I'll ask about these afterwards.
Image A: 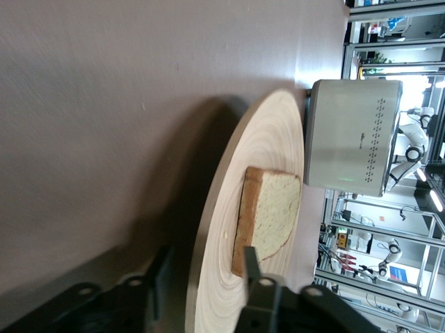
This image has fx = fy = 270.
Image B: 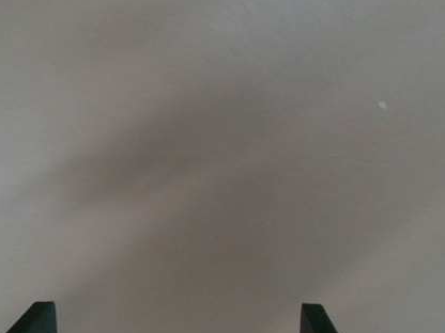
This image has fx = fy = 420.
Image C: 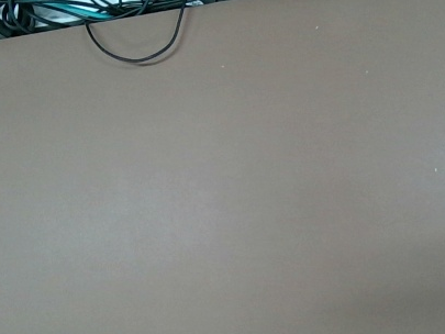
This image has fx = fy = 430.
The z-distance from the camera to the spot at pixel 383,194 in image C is 0.61 m.
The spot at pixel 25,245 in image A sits 0.11 m from the camera.
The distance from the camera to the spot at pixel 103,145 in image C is 0.68 m.
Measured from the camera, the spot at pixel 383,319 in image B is 0.37 m away.
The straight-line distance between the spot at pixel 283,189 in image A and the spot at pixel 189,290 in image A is 0.18 m.
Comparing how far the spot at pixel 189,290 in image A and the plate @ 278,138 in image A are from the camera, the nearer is the spot at pixel 189,290 in image A.
